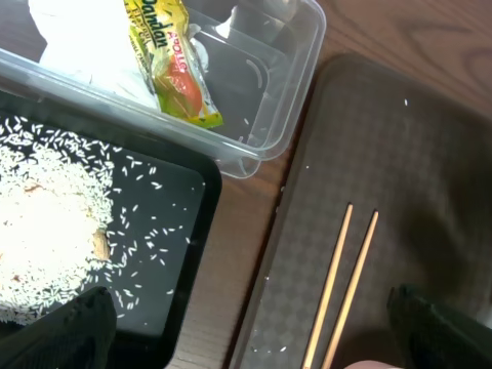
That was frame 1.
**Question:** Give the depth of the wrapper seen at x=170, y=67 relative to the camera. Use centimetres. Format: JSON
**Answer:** {"estimate_cm": 28.4}

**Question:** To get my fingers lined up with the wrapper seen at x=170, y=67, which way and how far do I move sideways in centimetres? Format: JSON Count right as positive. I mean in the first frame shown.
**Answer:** {"right_cm": -6.7}

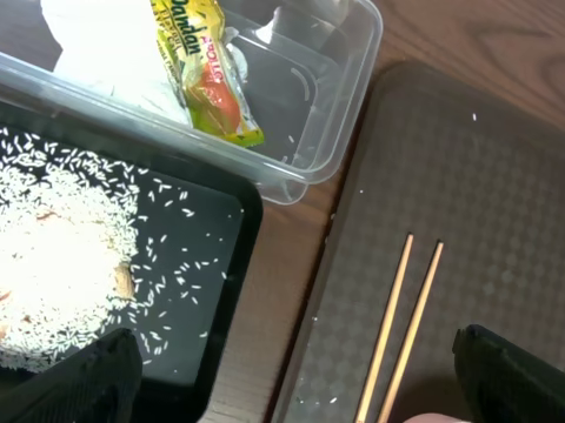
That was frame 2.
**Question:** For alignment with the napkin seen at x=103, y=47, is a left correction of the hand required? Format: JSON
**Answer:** {"estimate": true}

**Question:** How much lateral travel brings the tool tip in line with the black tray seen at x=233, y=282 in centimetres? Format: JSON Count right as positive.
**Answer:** {"right_cm": -4.9}

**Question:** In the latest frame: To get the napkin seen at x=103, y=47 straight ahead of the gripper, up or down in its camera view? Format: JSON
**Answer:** {"estimate": "up"}

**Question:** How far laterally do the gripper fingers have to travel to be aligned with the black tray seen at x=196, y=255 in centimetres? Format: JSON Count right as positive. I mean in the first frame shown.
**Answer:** {"right_cm": -4.9}

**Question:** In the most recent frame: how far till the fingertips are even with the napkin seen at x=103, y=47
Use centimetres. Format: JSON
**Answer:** {"estimate_cm": 22.4}

